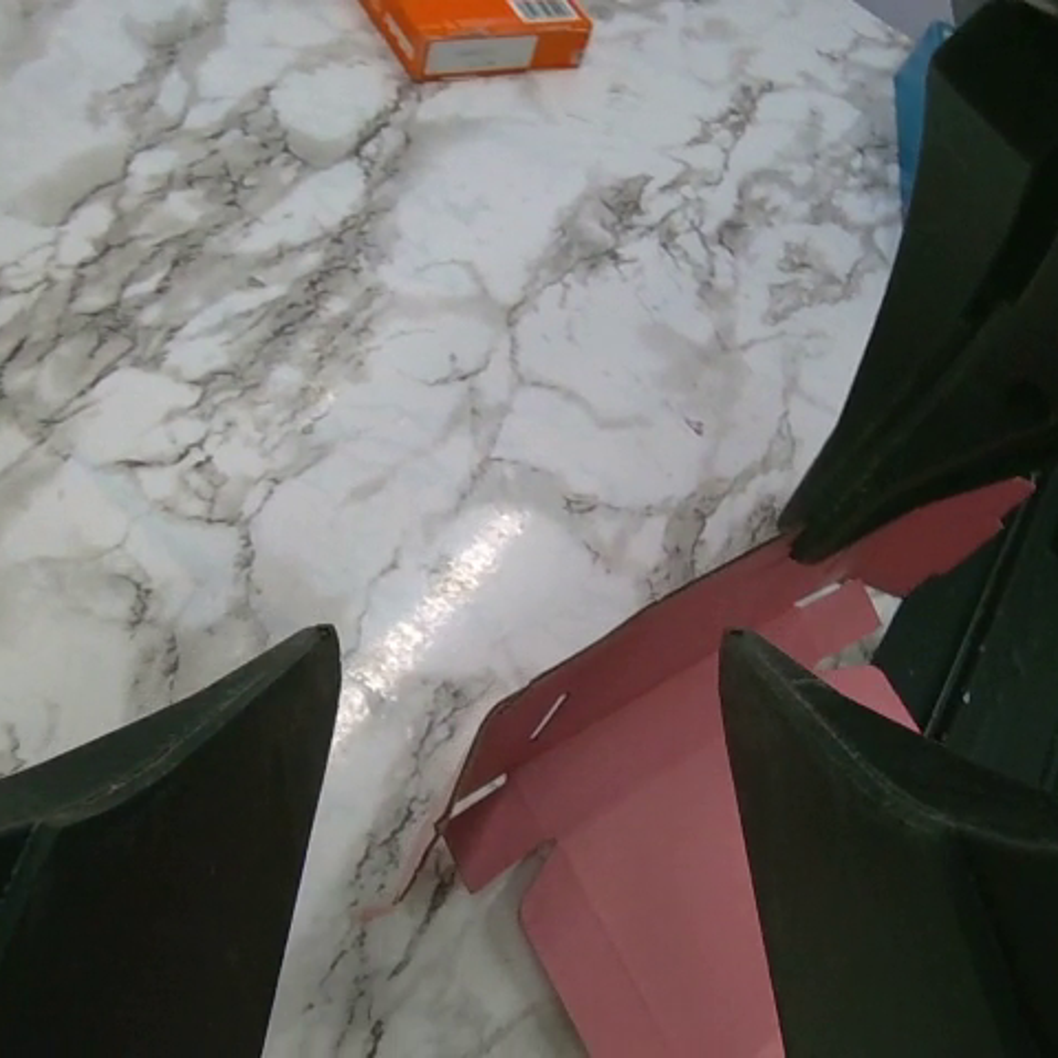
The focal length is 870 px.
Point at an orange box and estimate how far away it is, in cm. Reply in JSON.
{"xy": [441, 38], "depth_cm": 40.0}
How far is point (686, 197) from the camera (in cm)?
43.1
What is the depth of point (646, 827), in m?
0.25
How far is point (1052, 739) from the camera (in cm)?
33.3
